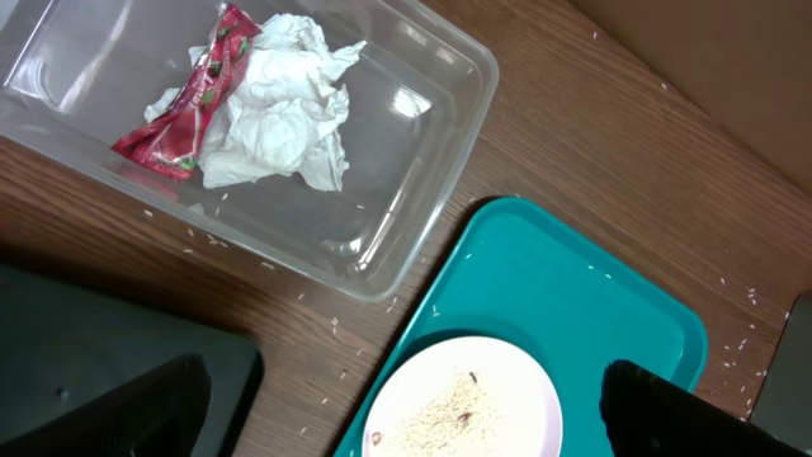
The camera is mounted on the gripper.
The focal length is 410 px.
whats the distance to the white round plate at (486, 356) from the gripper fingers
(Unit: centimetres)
About 30.3 centimetres.
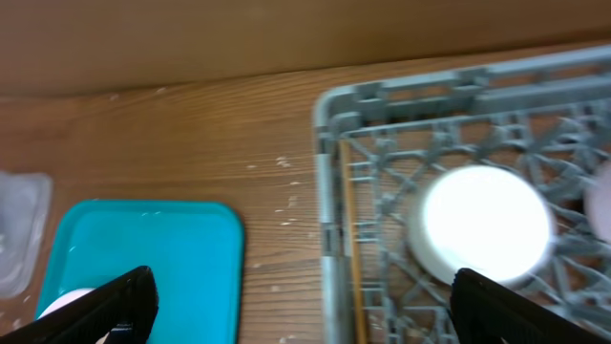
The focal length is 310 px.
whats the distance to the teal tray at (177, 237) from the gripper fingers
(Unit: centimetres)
About 37.7 centimetres.
